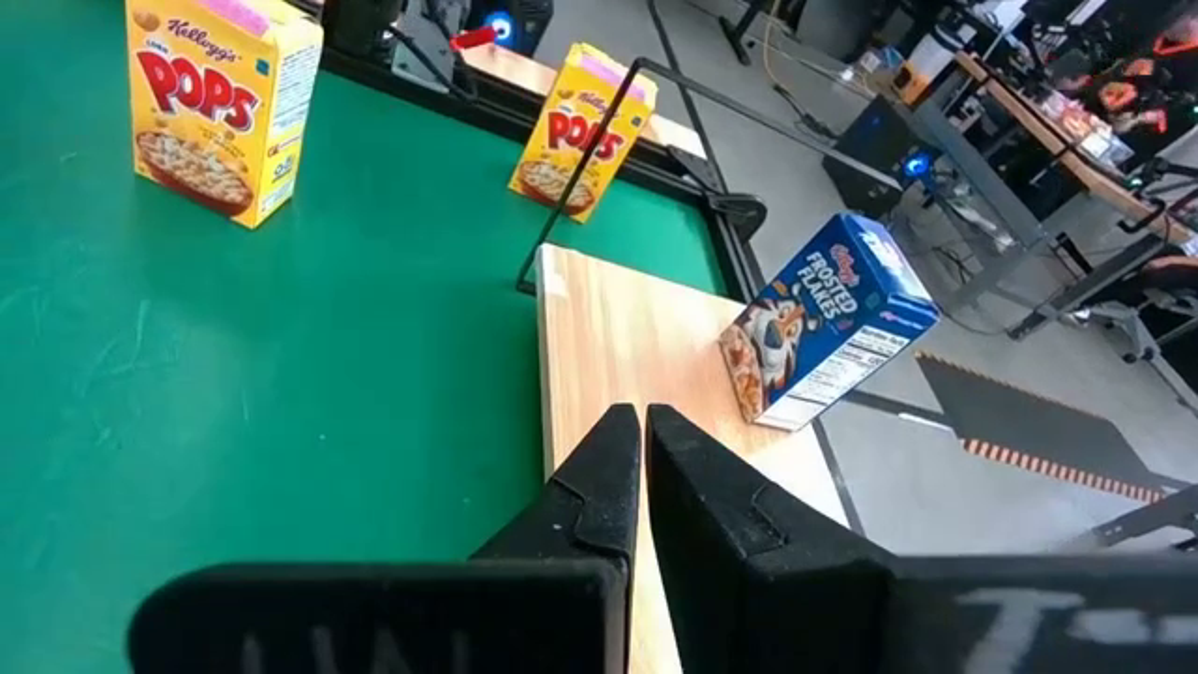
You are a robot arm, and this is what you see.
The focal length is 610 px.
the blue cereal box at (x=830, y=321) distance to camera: 34.4 centimeters
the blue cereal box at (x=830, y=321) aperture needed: 8.0 centimeters
